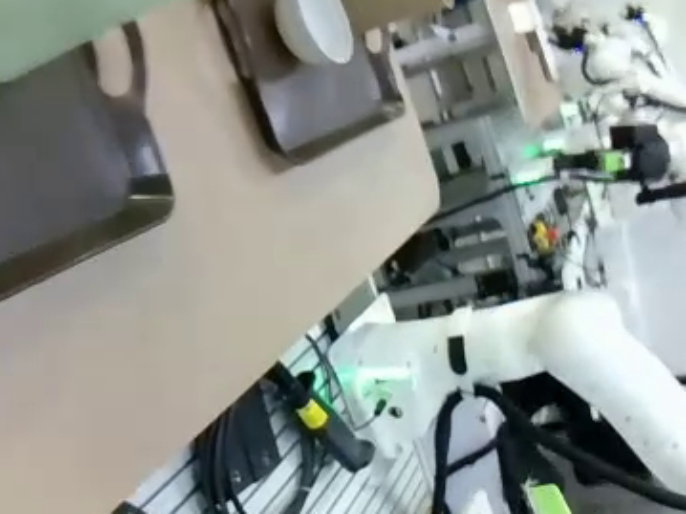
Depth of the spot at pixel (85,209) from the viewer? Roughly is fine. 49 centimeters.
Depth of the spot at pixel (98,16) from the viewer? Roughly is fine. 36 centimeters.
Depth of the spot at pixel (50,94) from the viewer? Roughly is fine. 48 centimeters.
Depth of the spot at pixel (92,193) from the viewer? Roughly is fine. 50 centimeters.
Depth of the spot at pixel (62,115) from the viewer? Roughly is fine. 49 centimeters.
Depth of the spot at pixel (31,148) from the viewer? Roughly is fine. 45 centimeters.
